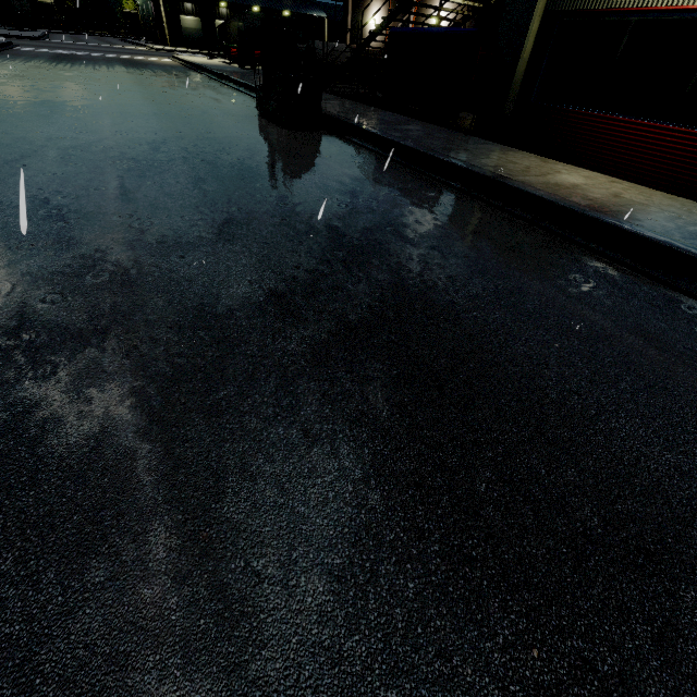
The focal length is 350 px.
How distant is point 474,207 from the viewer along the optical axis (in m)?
5.49

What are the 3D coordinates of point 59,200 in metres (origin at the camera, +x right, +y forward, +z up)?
(-3.60, 4.34, 1.84)

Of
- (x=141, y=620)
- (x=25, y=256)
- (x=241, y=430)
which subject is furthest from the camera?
(x=25, y=256)

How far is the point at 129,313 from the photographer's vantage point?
273cm

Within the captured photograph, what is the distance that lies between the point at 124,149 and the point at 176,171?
5.68 feet

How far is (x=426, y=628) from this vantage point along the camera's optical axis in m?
1.37

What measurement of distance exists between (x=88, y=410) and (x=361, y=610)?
1810 mm

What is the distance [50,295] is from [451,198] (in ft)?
17.9

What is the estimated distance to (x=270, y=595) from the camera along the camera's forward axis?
1409mm

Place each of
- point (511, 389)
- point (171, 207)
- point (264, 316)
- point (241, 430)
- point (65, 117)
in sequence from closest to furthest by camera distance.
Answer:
point (241, 430) < point (511, 389) < point (264, 316) < point (171, 207) < point (65, 117)

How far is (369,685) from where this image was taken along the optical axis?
1.23 metres

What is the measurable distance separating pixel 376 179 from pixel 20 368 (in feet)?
19.0

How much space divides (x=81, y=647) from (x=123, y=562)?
27cm

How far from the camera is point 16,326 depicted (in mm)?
2514

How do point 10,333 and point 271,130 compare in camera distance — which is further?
point 271,130

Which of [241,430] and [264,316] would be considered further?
[264,316]

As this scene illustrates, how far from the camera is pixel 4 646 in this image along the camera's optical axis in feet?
4.04

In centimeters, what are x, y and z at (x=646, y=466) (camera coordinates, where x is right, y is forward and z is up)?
(173, 203, -69)

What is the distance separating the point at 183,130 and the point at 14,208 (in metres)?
5.41

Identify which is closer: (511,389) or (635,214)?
(511,389)

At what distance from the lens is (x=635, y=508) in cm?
183

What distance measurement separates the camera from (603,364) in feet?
8.95

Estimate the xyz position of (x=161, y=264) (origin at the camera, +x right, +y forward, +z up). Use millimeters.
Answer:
(-1799, 3357, 813)
